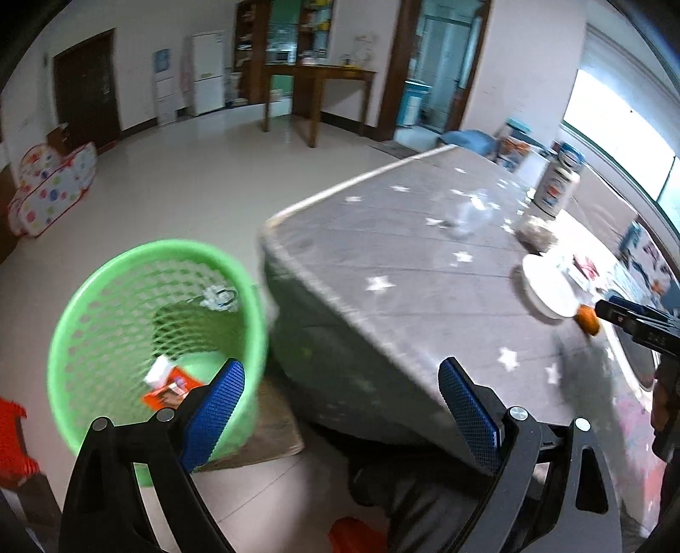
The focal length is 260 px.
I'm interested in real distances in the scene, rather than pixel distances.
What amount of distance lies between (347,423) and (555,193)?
2.226ft

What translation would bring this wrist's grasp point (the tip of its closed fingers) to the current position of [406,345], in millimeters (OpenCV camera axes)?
(53, 8, 66)

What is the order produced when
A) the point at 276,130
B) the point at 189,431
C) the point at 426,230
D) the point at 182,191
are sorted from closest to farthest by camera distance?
the point at 189,431 < the point at 426,230 < the point at 182,191 < the point at 276,130

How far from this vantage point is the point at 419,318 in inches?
8.43

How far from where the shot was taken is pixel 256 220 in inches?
52.71

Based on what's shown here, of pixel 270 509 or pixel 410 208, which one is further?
pixel 270 509

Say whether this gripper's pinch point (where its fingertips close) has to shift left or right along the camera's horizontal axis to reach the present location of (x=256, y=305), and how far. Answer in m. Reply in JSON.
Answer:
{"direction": "left", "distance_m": 0.075}

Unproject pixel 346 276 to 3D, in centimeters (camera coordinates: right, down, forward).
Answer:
(0.6, -1.2, 23.5)

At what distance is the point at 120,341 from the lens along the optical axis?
269 mm

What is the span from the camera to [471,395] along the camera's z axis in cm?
7.8

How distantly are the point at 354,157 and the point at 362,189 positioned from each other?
197.5 cm

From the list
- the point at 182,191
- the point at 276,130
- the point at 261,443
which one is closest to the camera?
the point at 261,443

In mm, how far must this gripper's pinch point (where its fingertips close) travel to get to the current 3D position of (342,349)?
93

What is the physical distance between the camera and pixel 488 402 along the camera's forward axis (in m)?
0.073

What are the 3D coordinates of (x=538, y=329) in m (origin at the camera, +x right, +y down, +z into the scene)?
(0.215, 0.042, 0.222)

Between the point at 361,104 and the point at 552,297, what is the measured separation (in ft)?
9.317

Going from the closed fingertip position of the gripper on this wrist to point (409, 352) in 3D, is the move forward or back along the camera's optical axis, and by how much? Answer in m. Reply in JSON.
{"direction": "forward", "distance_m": 0.062}

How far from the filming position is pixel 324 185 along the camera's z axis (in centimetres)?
164.8

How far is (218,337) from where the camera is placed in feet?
1.230

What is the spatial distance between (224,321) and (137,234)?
4.555ft

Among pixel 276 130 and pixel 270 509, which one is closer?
pixel 270 509

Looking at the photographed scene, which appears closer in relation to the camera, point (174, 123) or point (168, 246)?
point (168, 246)

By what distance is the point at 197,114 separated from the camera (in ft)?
9.535

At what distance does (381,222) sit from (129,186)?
2317 mm

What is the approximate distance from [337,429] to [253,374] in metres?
0.474

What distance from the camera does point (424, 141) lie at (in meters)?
2.769

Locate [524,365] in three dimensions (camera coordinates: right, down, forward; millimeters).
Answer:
(172, 70, 193)
